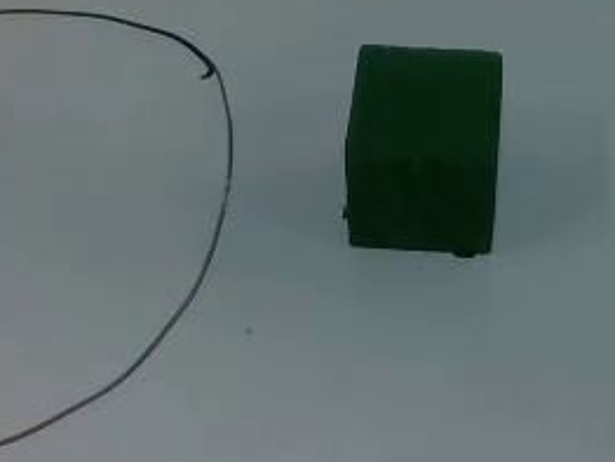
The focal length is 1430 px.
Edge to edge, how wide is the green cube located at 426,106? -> Close to 47mm.
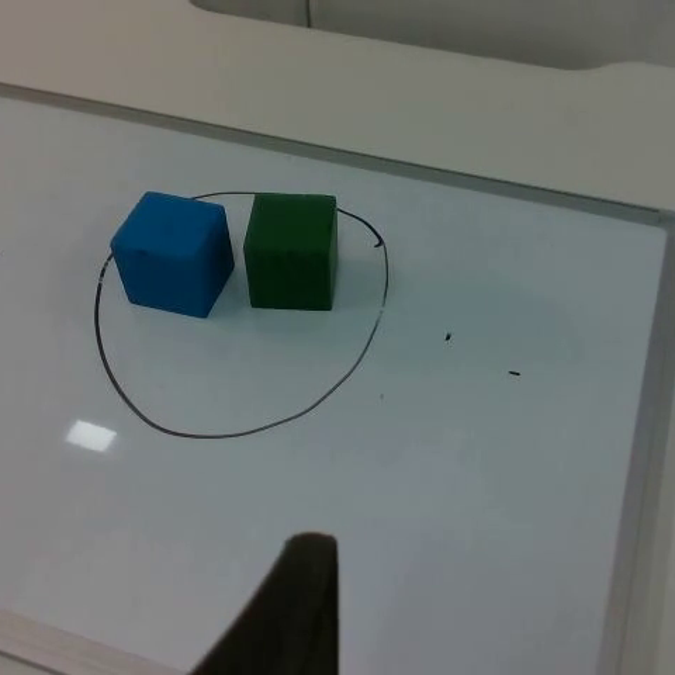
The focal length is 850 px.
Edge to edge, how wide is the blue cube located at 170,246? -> Close to 76mm.
